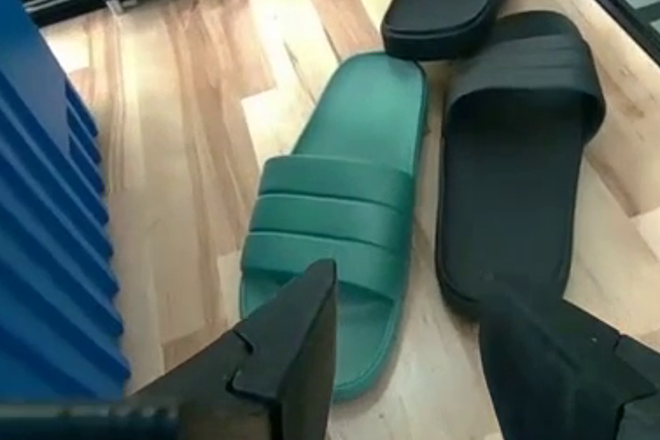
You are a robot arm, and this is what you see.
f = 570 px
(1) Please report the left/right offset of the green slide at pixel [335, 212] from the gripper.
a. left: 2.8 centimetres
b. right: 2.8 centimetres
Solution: a
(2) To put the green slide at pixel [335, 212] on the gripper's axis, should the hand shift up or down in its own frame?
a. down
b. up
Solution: a
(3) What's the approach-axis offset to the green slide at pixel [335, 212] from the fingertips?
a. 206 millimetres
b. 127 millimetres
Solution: a
